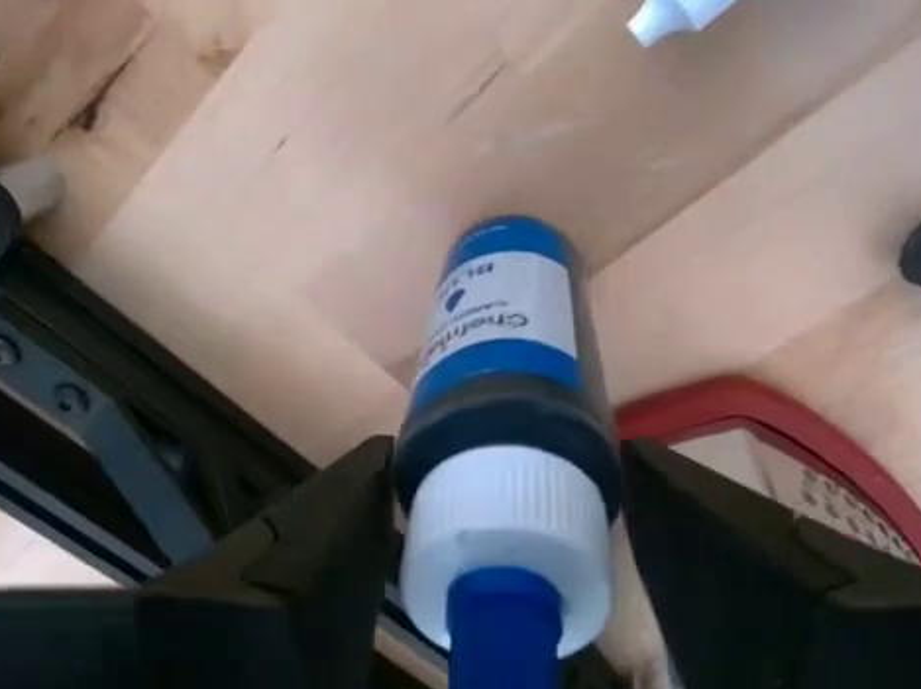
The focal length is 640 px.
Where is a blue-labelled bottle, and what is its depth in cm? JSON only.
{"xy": [507, 450], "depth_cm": 8.8}
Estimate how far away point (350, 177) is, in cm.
15.2
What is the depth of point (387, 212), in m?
0.156
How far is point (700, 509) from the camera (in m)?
0.078
